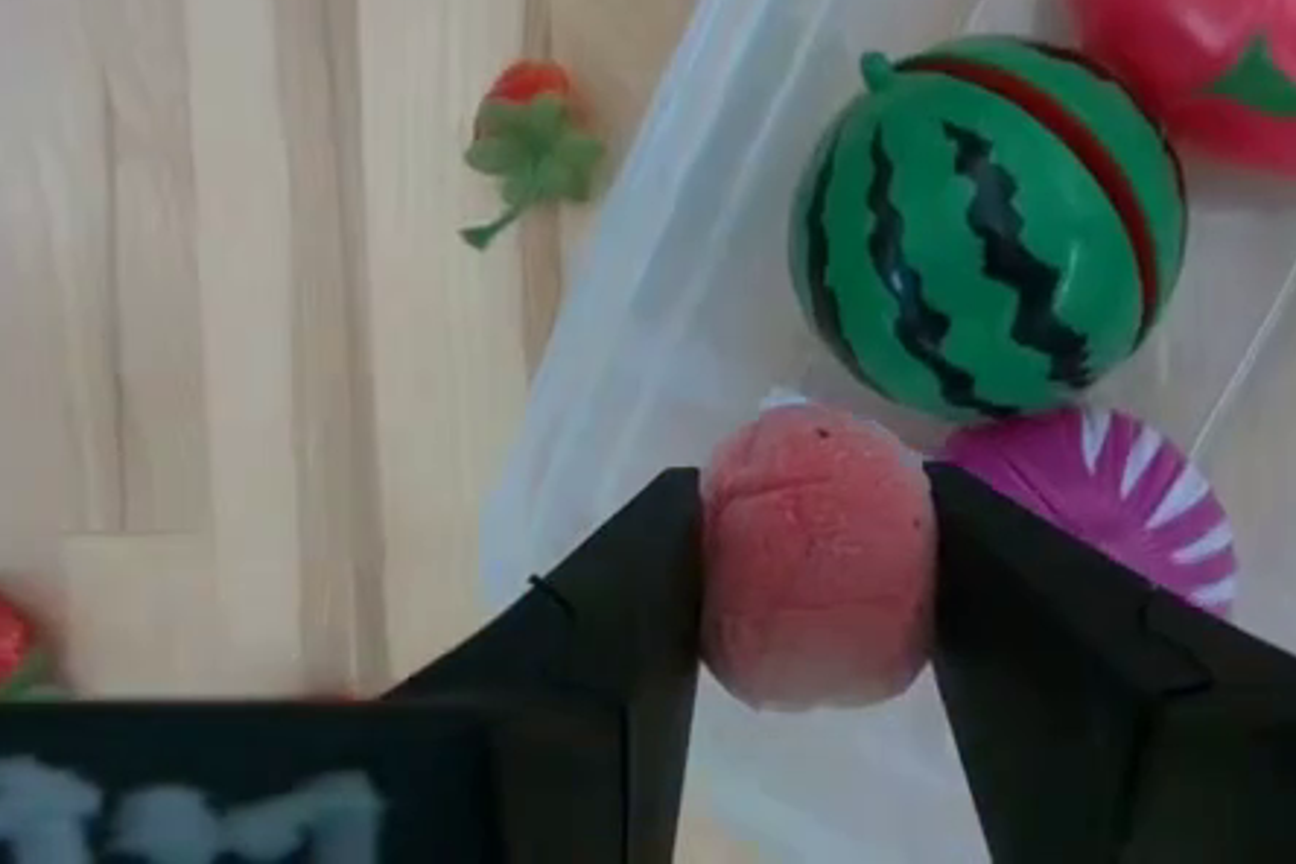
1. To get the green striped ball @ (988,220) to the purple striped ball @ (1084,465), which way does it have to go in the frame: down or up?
down
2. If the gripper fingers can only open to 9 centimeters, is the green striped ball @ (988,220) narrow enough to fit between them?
yes
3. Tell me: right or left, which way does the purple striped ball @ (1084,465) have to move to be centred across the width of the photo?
left
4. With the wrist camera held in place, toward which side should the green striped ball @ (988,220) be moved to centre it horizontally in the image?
left
